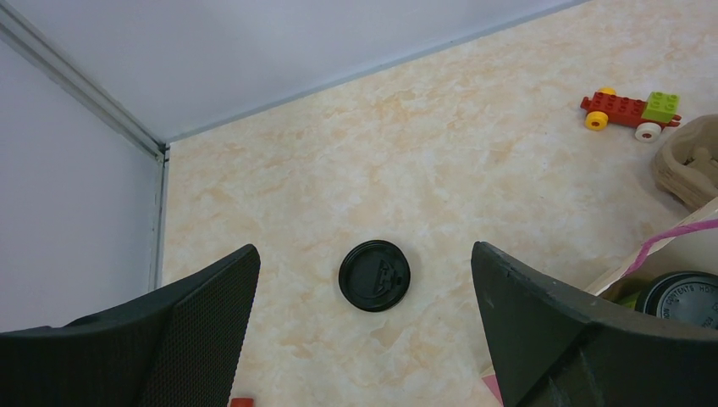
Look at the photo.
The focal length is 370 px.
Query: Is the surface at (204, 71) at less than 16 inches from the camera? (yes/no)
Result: no
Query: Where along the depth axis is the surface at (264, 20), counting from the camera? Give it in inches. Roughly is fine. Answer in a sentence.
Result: I'd estimate 24 inches.
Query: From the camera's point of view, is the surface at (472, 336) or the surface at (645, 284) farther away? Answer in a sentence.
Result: The farther one is the surface at (472, 336).
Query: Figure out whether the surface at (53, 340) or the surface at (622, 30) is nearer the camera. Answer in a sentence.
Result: That's the surface at (53, 340).
